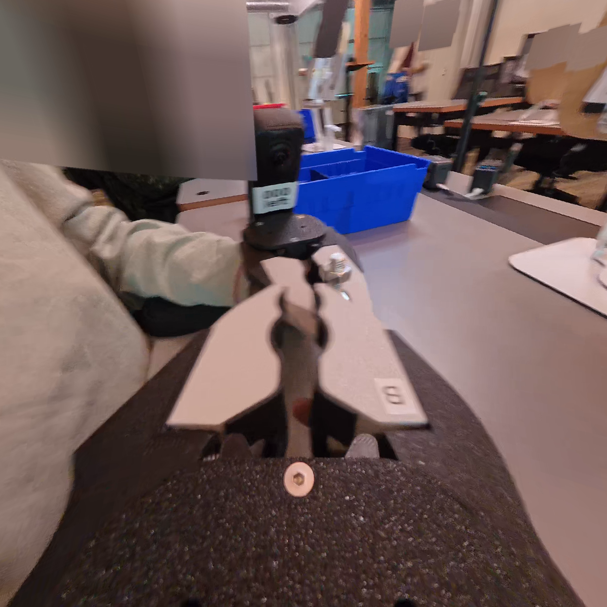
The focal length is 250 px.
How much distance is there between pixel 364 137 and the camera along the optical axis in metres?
0.767

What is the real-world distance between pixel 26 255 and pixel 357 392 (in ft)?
0.864

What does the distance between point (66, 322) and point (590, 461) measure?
38.9 cm

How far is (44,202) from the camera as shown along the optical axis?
0.849 ft

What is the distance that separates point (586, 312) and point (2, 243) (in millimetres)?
531

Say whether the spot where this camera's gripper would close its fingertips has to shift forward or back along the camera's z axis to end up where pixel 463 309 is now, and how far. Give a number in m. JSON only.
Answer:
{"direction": "forward", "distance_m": 0.149}

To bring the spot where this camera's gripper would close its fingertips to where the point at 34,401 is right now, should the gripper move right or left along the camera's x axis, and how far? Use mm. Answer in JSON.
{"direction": "left", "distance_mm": 164}

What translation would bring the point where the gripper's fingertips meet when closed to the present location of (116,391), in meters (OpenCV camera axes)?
(-0.160, 0.085, 0.076)

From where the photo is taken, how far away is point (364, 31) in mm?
4048

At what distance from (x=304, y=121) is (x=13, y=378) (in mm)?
1629

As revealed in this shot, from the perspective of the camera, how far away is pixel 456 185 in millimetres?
633

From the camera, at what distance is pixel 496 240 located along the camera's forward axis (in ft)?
1.345

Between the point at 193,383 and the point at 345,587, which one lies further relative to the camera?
the point at 193,383

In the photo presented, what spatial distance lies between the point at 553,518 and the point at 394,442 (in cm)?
18.3

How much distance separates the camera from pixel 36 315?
180mm

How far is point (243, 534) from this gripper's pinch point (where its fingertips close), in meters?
0.112

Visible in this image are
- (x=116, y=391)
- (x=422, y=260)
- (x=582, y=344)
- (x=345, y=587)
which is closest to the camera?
(x=345, y=587)

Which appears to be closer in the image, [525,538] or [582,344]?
[525,538]

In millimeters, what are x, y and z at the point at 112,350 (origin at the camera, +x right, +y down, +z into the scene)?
(-174, 43, 232)

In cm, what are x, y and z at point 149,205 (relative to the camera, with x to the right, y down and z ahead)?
(-51.1, -32.3, 84.5)

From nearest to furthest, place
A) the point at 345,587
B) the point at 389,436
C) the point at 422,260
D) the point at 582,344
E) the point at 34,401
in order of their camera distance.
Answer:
the point at 345,587, the point at 389,436, the point at 34,401, the point at 582,344, the point at 422,260

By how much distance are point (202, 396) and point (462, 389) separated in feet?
0.742

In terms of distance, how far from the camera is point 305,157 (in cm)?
54.9

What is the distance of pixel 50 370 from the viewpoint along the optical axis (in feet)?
0.569

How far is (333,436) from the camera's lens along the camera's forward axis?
0.075 metres

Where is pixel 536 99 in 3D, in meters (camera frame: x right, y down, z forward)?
(1.363, -1.195, 1.489)

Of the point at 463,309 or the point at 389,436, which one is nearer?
the point at 389,436
